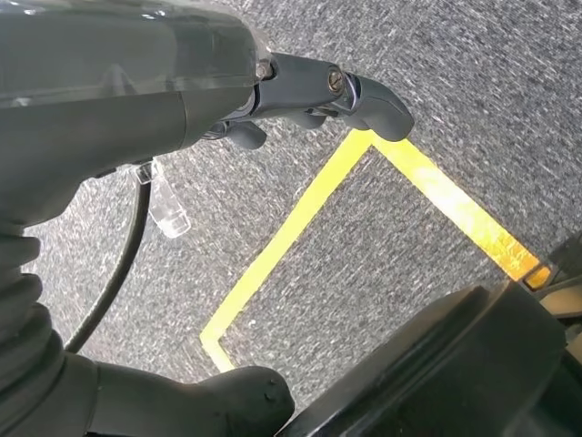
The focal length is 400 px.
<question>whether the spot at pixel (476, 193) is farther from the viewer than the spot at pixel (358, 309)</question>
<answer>No.</answer>
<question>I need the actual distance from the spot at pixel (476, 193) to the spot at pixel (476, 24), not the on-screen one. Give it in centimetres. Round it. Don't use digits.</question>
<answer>Thirteen centimetres.</answer>
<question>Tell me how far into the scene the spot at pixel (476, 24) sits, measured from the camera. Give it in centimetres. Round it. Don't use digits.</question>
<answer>Thirty centimetres.</answer>
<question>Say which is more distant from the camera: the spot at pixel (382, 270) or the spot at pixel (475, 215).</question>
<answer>The spot at pixel (382, 270).</answer>
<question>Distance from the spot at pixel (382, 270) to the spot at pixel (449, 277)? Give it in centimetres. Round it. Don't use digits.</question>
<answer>Six centimetres.</answer>
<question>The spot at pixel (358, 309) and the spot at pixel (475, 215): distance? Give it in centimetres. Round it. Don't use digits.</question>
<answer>Fourteen centimetres.</answer>
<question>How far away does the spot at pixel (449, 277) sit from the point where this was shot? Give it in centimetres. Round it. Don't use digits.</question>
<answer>Thirty-four centimetres.</answer>
